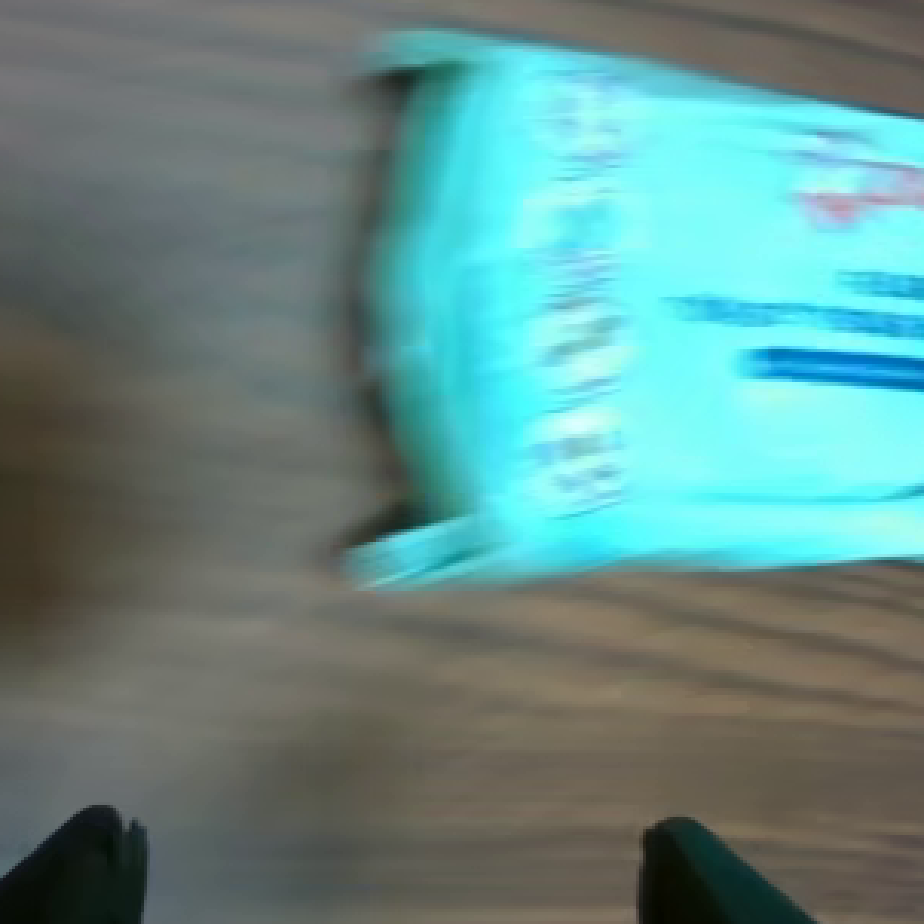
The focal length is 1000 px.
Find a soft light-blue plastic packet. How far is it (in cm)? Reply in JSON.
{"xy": [714, 273], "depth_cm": 13.9}
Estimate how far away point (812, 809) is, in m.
0.182
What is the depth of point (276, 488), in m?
0.143
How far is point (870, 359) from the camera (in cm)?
14.9
